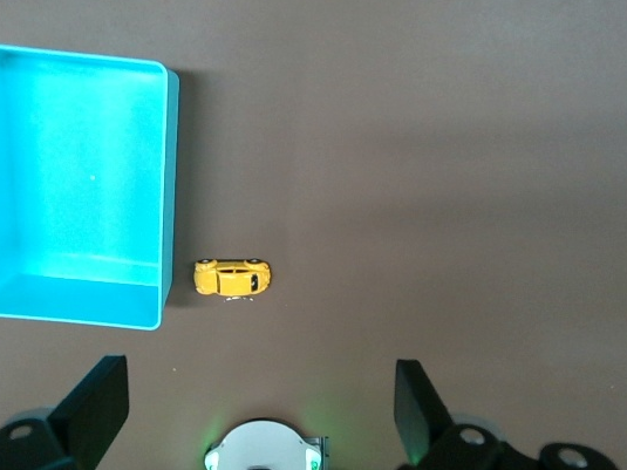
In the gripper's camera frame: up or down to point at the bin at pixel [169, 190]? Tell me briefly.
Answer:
I'd say up.
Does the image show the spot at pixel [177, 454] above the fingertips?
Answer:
No.
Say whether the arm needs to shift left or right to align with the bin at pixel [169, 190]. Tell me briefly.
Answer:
From what I can see, left.
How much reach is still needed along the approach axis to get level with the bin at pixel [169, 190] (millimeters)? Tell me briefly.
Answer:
About 412 millimetres.
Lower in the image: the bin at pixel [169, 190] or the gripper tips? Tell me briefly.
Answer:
The gripper tips are lower in the image.
